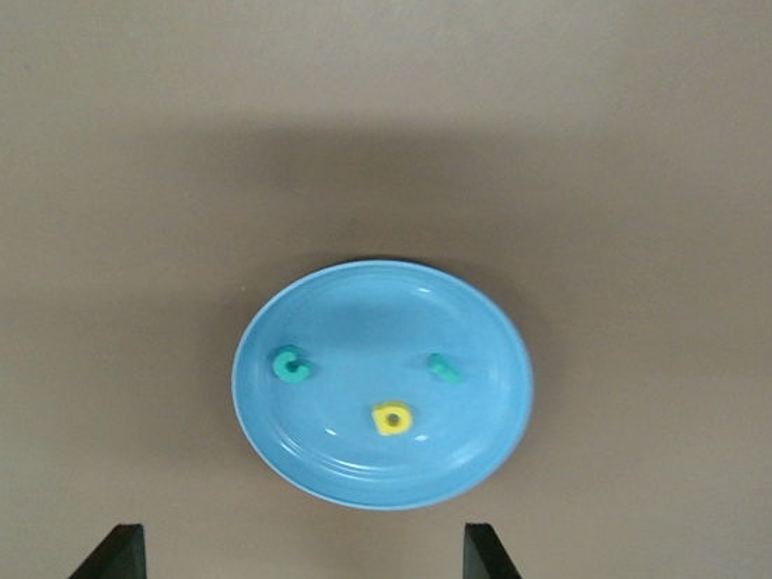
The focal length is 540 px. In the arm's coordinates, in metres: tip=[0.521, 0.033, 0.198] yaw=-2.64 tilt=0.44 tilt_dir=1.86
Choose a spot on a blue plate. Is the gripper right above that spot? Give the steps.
Blue plate: pixel (384, 376)
Spot straight below the gripper: (353, 270)
Gap right in the image: about 0.021 m
Gap up in the image: about -0.079 m
Image right, in the arm's axes = (cos(yaw), sin(yaw)) = (cos(-2.64), sin(-2.64)) = (-0.877, -0.481)
Image up, in the arm's axes = (-sin(yaw), cos(yaw)) = (0.481, -0.877)
Move = gap right * image right + gap up * image up = 0.021 * (-0.877, -0.481) + (-0.079) * (0.481, -0.877) = (-0.056, 0.059) m
Goal = tip + move = (0.521, 0.033) + (-0.056, 0.059) = (0.465, 0.092) m
Distance to move = sqrt((-0.056)^2 + 0.059^2) = 0.081 m
Lined up (within 0.02 m)? 0.081 >= 0.02, so no
